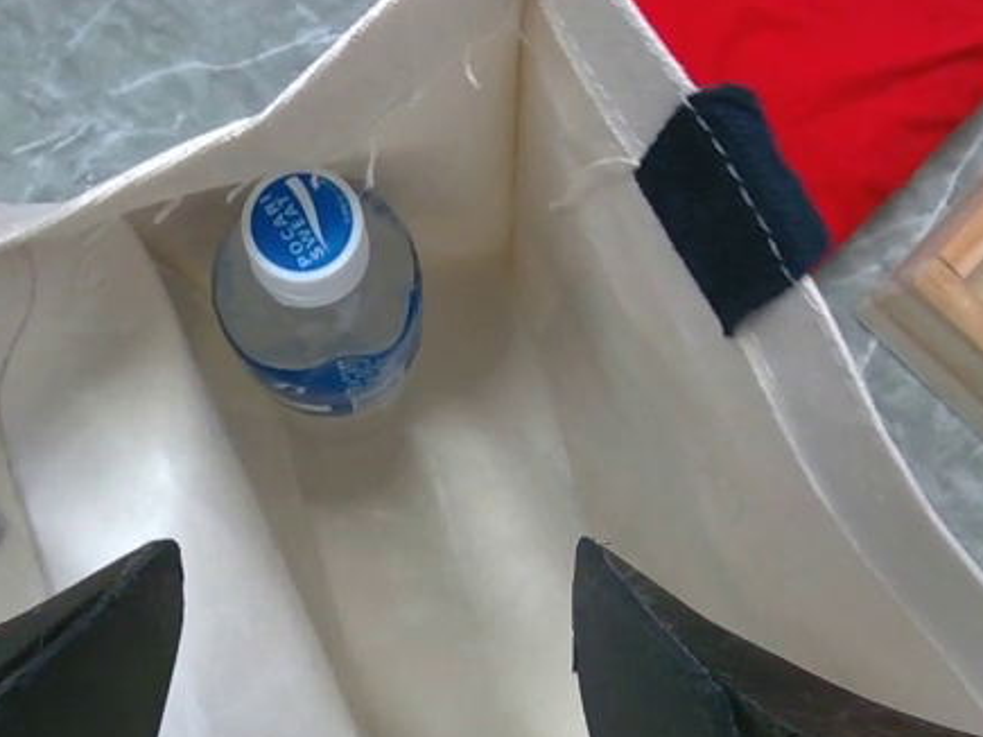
Prompt: Measuring x from the photo's centre, increasing to the left, is the red cloth at (871, 30)'s horizontal error negative or positive?
Response: Negative

Prompt: To keep the plastic bottle at (319, 272) in view, which half of the photo should you cover, the right or left?
Response: Right

